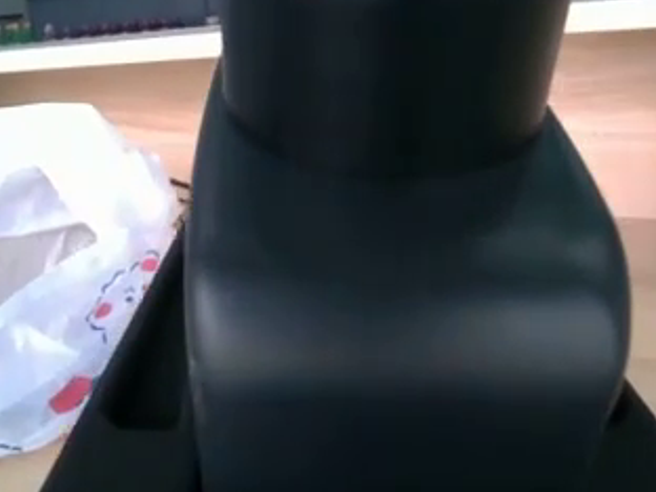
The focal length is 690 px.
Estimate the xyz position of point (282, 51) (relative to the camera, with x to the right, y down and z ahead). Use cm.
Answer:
(-0.4, -1.7, 6.0)

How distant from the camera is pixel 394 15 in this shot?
0.056 metres

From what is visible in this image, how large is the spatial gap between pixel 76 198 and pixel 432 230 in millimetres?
506

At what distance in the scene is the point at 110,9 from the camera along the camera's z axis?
8.319 feet

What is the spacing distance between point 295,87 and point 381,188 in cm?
1.2

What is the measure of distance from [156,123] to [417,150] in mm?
688

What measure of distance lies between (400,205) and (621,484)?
0.041 m

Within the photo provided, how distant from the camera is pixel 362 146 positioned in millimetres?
62

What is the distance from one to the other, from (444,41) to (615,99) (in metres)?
0.540

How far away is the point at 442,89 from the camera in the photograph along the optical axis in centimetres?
5.9

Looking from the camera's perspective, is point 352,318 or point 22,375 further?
point 22,375

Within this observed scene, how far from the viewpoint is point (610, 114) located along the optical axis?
55.2cm

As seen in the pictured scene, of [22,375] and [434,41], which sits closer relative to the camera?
[434,41]

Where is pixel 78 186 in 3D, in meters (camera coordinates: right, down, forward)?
(-0.188, -0.045, 0.517)

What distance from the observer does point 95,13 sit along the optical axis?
8.381 ft

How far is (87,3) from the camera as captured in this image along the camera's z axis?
2.569 meters

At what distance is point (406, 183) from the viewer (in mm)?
63

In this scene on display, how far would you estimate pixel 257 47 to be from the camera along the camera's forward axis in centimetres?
6.2

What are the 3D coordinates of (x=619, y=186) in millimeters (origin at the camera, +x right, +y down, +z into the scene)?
(235, -48, 572)

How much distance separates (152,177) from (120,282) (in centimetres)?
10.7
